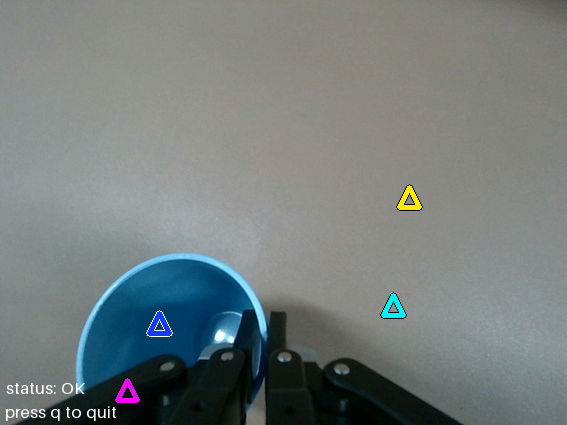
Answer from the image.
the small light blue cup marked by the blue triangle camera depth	177 mm
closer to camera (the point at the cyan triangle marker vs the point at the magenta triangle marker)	The point at the magenta triangle marker
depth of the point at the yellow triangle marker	260 mm
